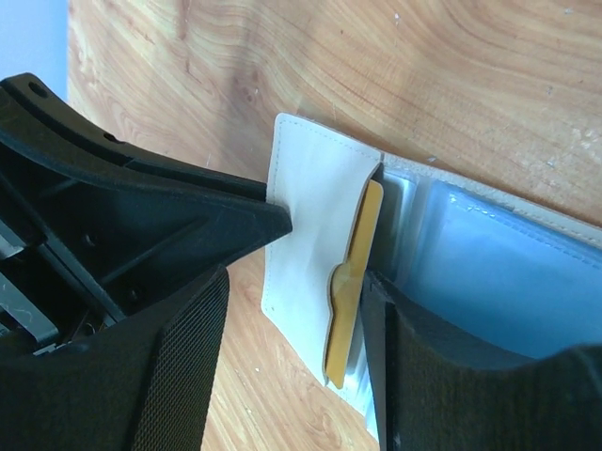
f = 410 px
From the viewpoint of this photo, the surface at (381, 416) is 10.7 centimetres away.
The surface at (562, 286) has a depth from the camera of 9.9 centimetres.
The z-distance from the camera to the surface at (109, 32) is 36.8 centimetres.
The range from the camera to the surface at (388, 269) is 14.1 centimetres.
The surface at (177, 23) lies at roughly 25.9 centimetres from the camera.
The estimated depth of the surface at (357, 232) from the camera is 14.0 centimetres.
The direct distance between the surface at (372, 17) and the surface at (562, 286) works out to 10.5 centimetres.
